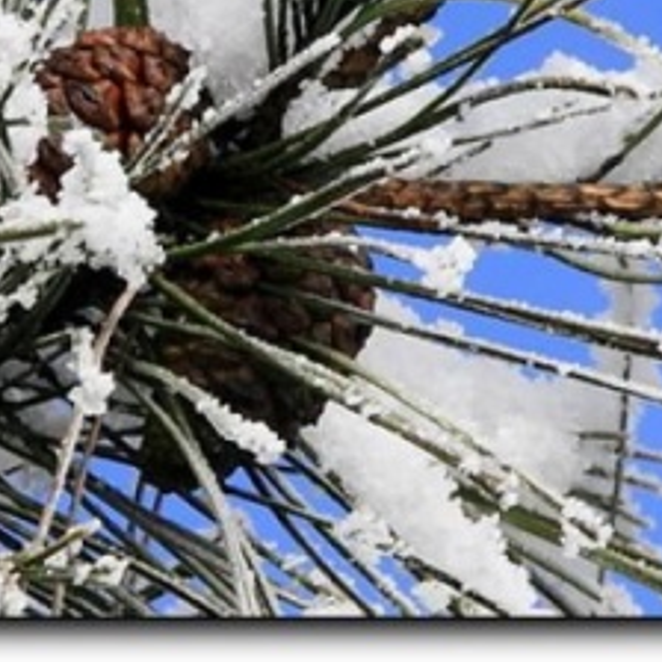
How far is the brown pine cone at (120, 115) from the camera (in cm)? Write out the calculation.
Edges: (35, 153), (206, 153)
Real size ≈ 4.0 cm
Size in the image = 206 − 35 = 171 px
Focal length ≈ 8370 px
Depth = focal length × real size / size in the image = 8370 × 4.0 / 171 = 195.8 cm
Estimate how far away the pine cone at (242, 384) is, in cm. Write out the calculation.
Edges: (229, 253), (229, 473)
Real size ≈ 5.2 cm
Size in the image = 473 − 253 = 220 px
Depth = focal length × real size / size in the image = 8370 × 5.2 / 220 = 197.8 cm
